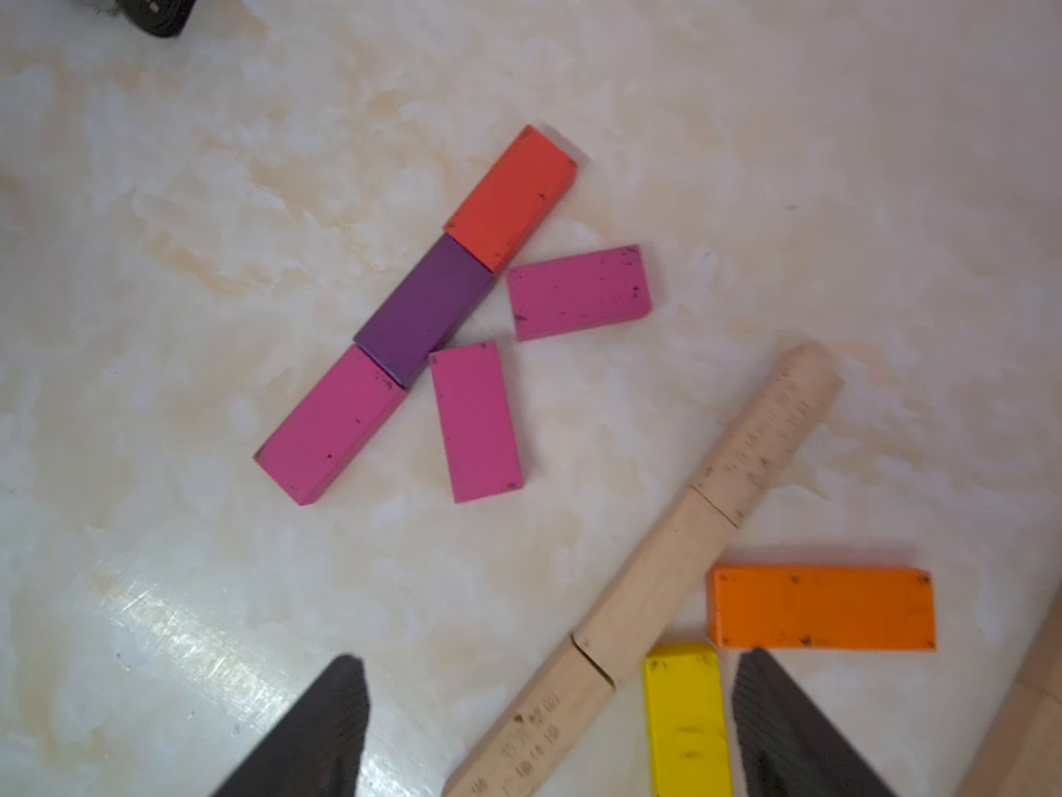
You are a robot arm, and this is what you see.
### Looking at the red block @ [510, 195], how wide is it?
32mm.

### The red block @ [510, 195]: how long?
61mm.

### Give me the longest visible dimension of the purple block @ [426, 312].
60mm.

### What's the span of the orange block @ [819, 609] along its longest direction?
92mm.

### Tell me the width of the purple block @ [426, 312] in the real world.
31mm.

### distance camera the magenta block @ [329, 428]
225mm.

